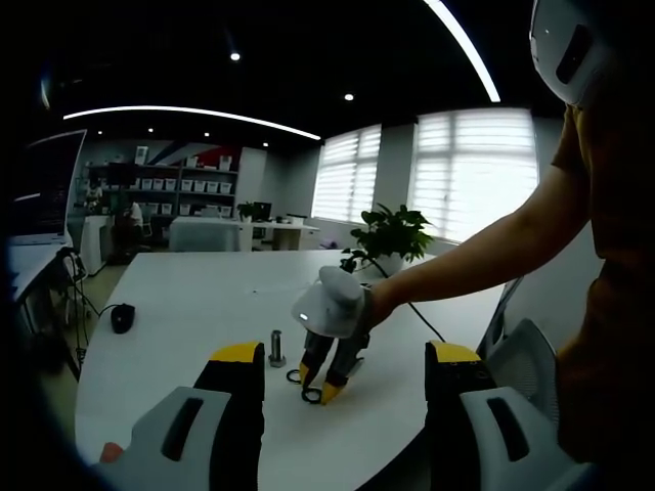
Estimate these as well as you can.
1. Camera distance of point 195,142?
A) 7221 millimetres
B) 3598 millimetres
B
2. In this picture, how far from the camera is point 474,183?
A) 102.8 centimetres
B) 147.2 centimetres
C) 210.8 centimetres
C
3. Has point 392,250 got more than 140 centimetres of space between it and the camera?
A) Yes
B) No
B
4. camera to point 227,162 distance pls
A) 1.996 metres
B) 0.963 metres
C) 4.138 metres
C
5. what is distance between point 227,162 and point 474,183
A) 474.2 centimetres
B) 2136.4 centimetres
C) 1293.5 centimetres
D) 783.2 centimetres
A
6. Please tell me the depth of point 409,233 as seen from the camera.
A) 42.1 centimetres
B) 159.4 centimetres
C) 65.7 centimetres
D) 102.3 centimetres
D
